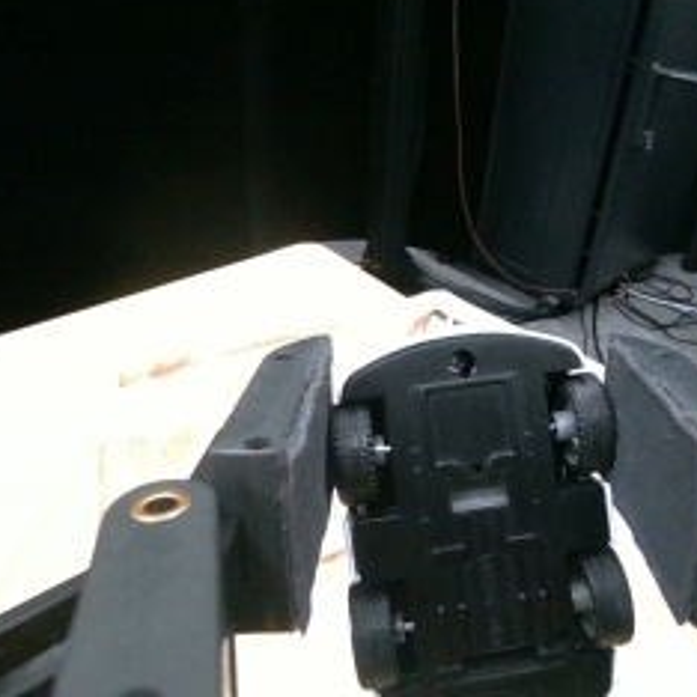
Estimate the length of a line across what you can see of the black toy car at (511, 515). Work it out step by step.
Actual size ≈ 3.8 cm
Edge pixels: (350, 531), (605, 506)
Apparent size = sqrt((605 - 350)^2 + (531 - 506)^2) = 256 px
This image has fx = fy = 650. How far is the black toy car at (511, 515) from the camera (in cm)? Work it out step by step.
Distance from the camera = focal length * actual size / apparent size = 650 * 3.8 / 256 = 9.6 cm
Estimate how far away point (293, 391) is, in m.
0.085
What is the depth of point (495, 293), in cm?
174.9
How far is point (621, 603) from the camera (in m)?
0.092
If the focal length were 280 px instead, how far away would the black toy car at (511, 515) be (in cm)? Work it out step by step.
Distance from the camera = focal length * actual size / apparent size = 280 * 3.8 / 256 = 4.2 cm
